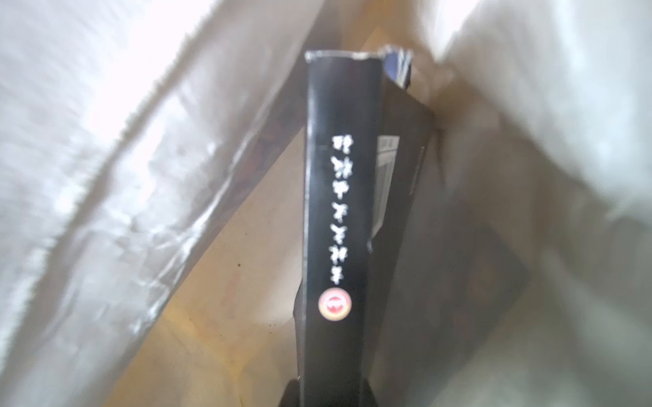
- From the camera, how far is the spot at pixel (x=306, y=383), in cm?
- 6.7 centimetres from the camera.
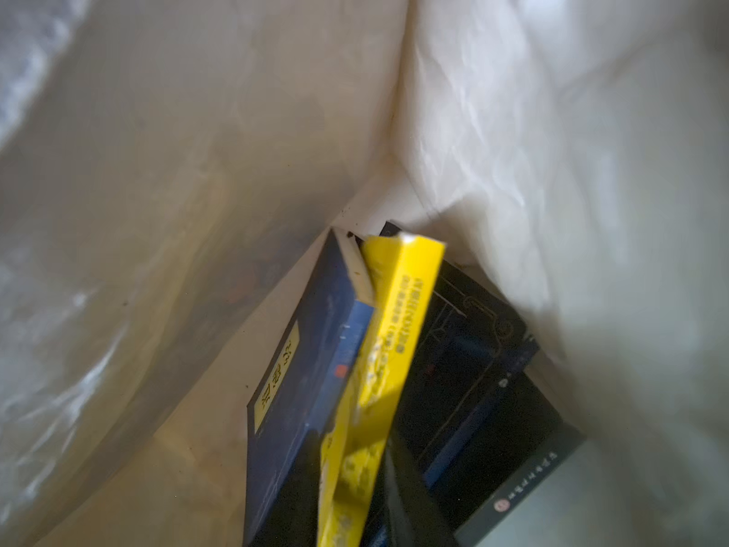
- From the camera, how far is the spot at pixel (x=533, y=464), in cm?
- 12.9 centimetres from the camera.
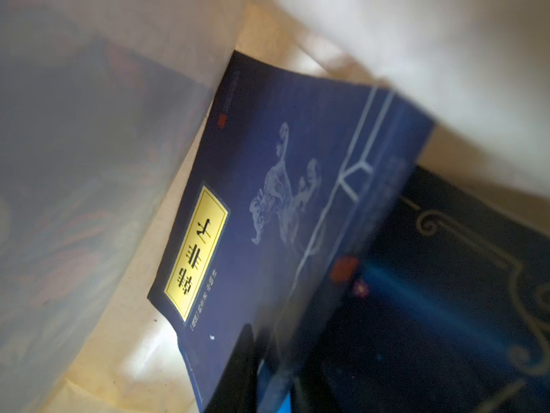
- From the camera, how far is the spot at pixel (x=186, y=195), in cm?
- 13.6 centimetres from the camera.
